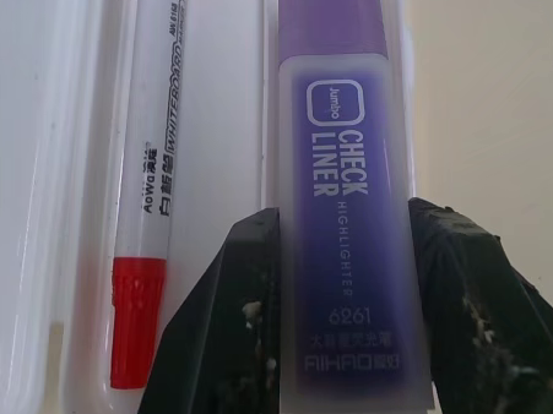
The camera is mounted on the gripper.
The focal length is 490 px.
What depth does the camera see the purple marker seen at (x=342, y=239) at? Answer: Roughly 83 millimetres.
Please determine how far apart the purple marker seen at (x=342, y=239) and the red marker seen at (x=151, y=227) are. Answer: That's roughly 72 millimetres.
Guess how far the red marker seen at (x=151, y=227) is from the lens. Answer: Approximately 138 millimetres.
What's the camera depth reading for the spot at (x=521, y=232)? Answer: I'd estimate 138 millimetres.
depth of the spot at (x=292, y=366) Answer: 79 millimetres from the camera.
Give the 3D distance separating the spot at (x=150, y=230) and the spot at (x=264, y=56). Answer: The distance is about 63 millimetres.
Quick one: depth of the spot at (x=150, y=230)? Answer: Looks like 138 millimetres.
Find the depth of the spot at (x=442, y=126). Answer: Roughly 144 millimetres.
